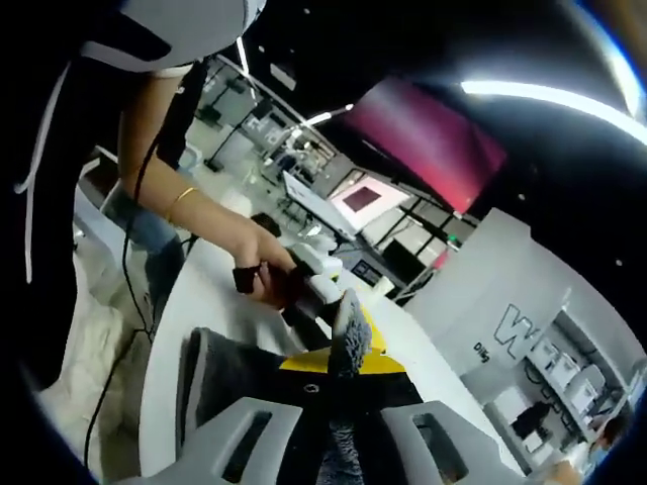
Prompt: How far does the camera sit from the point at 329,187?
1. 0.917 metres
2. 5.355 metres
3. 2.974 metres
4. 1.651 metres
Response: 2

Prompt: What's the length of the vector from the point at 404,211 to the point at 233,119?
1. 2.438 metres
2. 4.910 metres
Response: 2

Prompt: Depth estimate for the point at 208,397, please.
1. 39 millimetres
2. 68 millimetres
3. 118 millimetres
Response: 3

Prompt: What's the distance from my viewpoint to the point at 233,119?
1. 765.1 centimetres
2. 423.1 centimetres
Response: 2

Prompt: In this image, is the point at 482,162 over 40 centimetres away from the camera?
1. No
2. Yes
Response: 2

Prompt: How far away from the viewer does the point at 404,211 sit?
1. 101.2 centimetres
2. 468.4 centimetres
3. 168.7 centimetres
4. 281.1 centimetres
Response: 2

